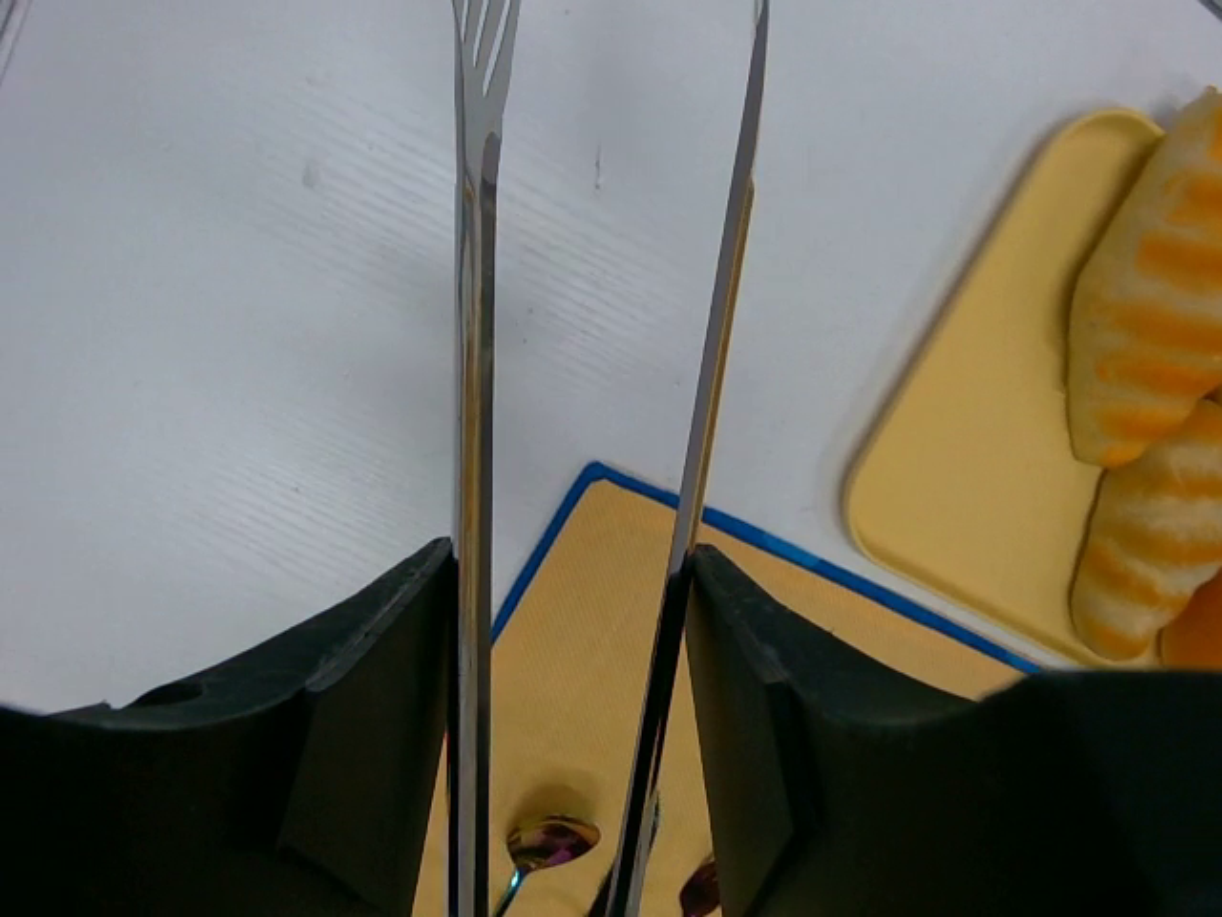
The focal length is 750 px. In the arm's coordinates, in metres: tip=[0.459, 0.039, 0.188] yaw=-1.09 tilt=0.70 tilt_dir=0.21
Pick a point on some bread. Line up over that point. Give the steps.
Bread: at (1148, 295)
Where the gripper would land: (502, 427)
Offset right in the picture ≈ 0.255 m
Offset up in the picture ≈ 0.055 m
Picture right, in the arm's axes = (cos(yaw), sin(yaw)) = (cos(-1.09), sin(-1.09)) = (0.462, -0.887)
Picture up, in the arm's axes = (-sin(yaw), cos(yaw)) = (0.887, 0.462)
Move = offset right × picture right + offset up × picture up = 0.255 × (0.462, -0.887) + 0.055 × (0.887, 0.462) = (0.167, -0.201) m
Target = tip + move = (0.459, 0.039) + (0.167, -0.201) = (0.626, -0.162) m
Distance to move = √(0.167² + (-0.201)²) = 0.261 m
Lined up to begin with (within 0.02 m)? 0.261 ≥ 0.02, so no
